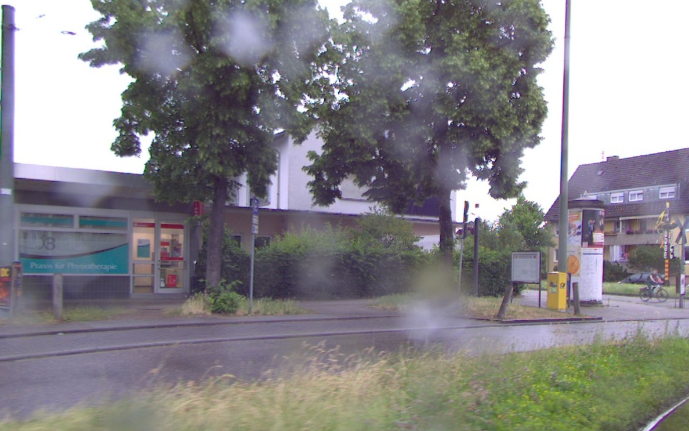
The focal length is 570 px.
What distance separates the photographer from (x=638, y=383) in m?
6.67

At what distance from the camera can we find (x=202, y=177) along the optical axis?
16437mm

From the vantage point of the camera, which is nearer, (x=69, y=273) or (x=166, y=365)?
(x=69, y=273)

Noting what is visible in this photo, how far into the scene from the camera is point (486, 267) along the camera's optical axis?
1010 inches

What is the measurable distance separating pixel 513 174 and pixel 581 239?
222 inches

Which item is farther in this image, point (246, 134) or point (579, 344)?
point (246, 134)

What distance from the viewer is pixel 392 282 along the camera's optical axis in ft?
75.9

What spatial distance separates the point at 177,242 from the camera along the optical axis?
65.8ft

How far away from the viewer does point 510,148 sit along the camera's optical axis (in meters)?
19.5

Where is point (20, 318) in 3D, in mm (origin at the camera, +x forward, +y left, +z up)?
(11651, 6667, -2047)

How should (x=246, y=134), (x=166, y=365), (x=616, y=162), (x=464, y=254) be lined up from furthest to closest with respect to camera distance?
(x=616, y=162) → (x=464, y=254) → (x=166, y=365) → (x=246, y=134)

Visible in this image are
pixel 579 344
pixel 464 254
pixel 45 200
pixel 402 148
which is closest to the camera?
pixel 579 344

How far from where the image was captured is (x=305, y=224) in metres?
26.7

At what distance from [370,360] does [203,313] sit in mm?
8178

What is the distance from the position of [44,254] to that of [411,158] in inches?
469

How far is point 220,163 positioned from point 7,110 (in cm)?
459

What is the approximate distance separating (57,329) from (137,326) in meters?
1.45

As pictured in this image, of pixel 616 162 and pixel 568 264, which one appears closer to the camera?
pixel 568 264

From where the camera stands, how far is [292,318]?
44.5 ft

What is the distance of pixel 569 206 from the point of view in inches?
905

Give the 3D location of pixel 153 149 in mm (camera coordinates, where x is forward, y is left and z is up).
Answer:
(14932, 4908, 1617)

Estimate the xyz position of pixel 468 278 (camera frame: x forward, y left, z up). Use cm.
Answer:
(2507, -547, -268)

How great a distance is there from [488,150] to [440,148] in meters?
1.55
